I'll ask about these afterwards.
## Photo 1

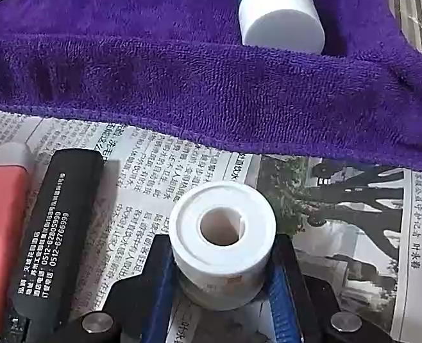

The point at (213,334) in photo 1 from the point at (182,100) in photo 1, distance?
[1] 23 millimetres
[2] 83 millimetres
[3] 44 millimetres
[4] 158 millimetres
[2] 83 millimetres
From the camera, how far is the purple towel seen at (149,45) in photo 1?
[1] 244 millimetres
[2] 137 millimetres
[2] 137 millimetres
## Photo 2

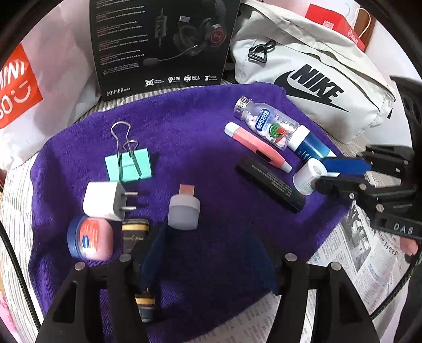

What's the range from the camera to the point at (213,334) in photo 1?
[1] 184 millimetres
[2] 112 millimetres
[2] 112 millimetres
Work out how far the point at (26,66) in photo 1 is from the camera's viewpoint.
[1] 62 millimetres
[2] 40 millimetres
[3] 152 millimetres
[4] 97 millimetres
[3] 152 millimetres
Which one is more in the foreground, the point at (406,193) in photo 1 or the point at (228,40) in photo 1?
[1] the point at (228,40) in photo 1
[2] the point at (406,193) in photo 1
[2] the point at (406,193) in photo 1
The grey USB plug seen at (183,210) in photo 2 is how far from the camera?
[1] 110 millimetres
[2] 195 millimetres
[1] 110 millimetres
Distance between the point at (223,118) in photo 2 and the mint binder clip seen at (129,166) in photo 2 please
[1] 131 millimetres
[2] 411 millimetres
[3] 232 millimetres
[1] 131 millimetres
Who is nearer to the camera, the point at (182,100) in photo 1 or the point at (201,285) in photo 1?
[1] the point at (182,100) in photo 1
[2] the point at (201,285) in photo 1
[2] the point at (201,285) in photo 1
